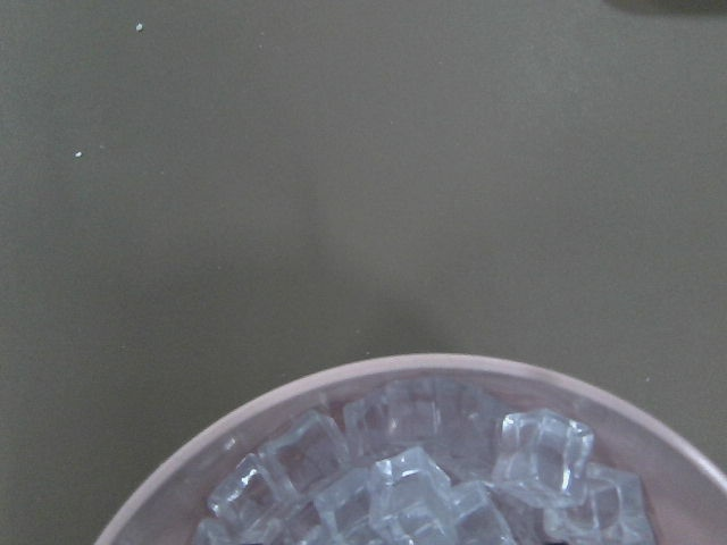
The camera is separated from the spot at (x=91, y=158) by 23.4 centimeters.
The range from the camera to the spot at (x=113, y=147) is 23.5 centimeters.
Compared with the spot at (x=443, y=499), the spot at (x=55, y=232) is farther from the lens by 5.5 centimeters.
